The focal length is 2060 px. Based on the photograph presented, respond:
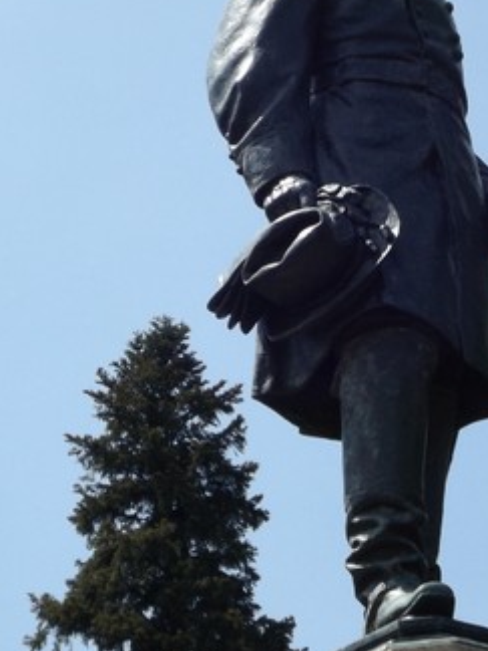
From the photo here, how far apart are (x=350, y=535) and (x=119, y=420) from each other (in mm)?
20883

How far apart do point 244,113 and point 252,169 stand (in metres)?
0.22

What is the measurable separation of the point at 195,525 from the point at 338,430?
19240 millimetres

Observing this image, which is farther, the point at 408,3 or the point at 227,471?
the point at 227,471

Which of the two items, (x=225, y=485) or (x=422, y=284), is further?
(x=225, y=485)

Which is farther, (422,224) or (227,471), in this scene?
(227,471)

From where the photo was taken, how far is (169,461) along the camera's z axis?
26.1 meters

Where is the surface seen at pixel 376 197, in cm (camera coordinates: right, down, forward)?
(39, -38, 608)

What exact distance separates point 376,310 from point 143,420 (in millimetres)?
20713

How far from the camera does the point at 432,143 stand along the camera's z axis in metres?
6.37

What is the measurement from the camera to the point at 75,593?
25.0 meters

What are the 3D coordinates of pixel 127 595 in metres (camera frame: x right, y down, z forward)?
(-1.37, 3.19, 24.79)

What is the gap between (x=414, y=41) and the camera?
662cm

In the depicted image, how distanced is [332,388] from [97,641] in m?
18.6

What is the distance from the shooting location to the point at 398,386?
591 cm

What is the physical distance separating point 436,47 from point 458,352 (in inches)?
46.0

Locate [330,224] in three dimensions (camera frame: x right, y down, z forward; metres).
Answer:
(0.24, -0.29, 5.82)

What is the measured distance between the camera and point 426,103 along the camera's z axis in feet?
21.4

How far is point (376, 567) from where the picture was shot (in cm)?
576

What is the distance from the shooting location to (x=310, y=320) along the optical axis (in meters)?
6.04

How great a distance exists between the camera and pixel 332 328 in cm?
605
